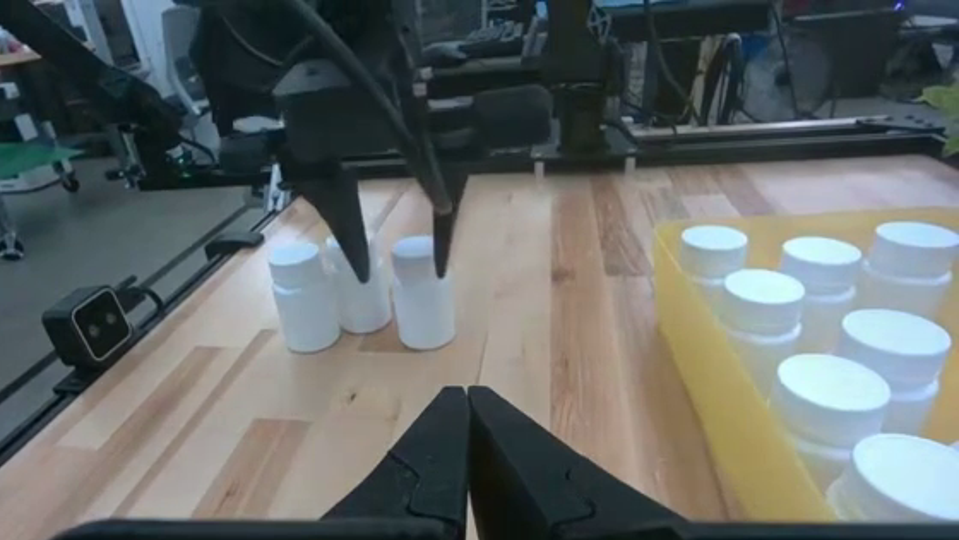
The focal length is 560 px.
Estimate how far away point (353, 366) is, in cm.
37.9
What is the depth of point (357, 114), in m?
0.237
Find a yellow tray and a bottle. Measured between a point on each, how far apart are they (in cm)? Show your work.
Yellow tray: pixel (756, 456), depth ≈ 22.3 cm
Bottle: pixel (305, 302), depth ≈ 38.0 cm
Offset in the image plane ≈ 22.3 cm
Depth offset = 38.0 - 22.3 = 15.7 cm
Distance = √(offset in the image plane² + depth offset²) = √(22.3² + 15.7²) = 27.3 cm
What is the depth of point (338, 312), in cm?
40.6
